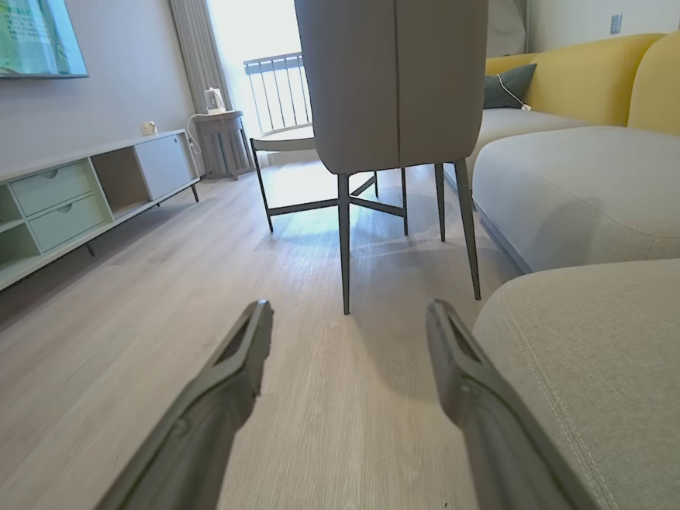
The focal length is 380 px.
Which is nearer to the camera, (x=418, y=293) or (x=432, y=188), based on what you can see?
(x=418, y=293)

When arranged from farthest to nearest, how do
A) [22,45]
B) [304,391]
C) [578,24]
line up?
[578,24] → [22,45] → [304,391]

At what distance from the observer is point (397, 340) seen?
997mm

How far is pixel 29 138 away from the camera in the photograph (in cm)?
195.4

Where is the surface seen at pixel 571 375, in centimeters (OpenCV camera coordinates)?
(20.7, 10.8, 33.8)

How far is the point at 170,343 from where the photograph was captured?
3.804 feet

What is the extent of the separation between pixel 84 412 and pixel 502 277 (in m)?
1.216

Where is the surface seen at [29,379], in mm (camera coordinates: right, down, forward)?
(-914, 366, 1110)

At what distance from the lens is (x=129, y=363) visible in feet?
3.617

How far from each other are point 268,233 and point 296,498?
146.1 centimetres

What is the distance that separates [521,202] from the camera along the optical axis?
1086 mm

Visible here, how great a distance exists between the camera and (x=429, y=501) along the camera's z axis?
603mm

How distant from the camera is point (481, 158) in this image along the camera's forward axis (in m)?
1.547

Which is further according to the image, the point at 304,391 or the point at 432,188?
the point at 432,188

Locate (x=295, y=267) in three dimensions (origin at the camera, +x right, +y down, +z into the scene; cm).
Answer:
(-18.0, 4.8, 153.1)

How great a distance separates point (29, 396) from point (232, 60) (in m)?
3.518

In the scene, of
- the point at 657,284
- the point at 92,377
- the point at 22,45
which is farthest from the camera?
the point at 22,45

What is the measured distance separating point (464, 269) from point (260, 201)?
1733mm

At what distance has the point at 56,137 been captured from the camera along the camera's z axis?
2123 mm

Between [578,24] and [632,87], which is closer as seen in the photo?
[632,87]

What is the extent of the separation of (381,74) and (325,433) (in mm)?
776

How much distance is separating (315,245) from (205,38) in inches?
114.02

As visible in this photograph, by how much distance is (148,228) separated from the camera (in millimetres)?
2423
